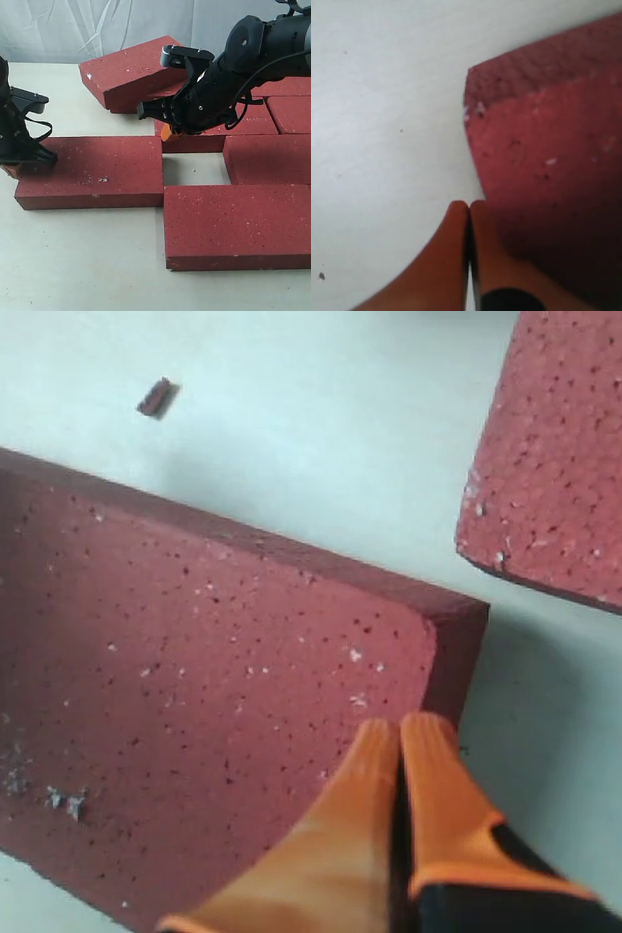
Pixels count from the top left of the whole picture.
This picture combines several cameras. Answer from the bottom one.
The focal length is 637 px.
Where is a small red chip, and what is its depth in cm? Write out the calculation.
Position in the image: (154, 395)
Endpoints: (147, 414), (170, 381)
Apparent size = sqrt((170 - 147)^2 + (414 - 381)^2) = 40 px
True size: about 1.6 cm
Depth = focal length * true size / apparent size = 637 * 1.6 / 40 = 25.5 cm
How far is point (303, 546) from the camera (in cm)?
22.5
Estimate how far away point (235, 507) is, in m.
0.249
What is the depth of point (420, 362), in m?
0.229
